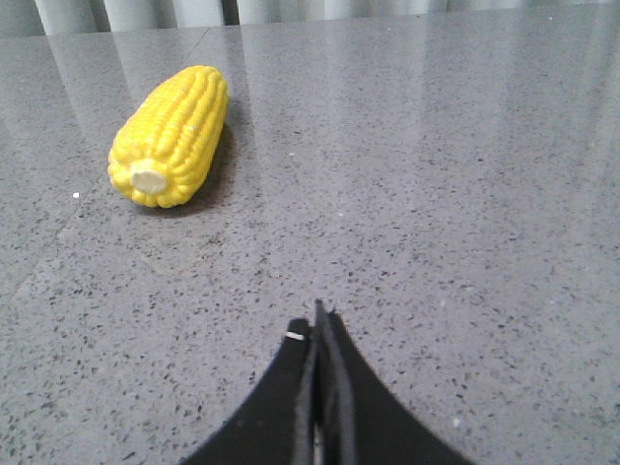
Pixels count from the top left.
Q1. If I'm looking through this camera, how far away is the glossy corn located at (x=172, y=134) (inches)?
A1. 9.8 in

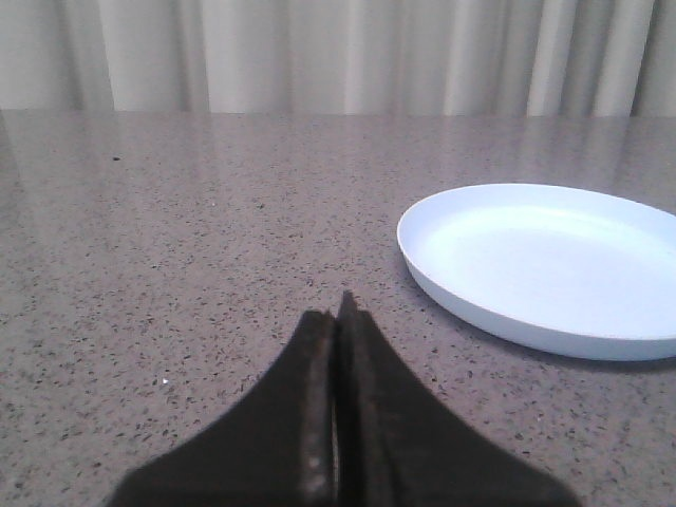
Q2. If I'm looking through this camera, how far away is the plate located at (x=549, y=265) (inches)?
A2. 12.4 in

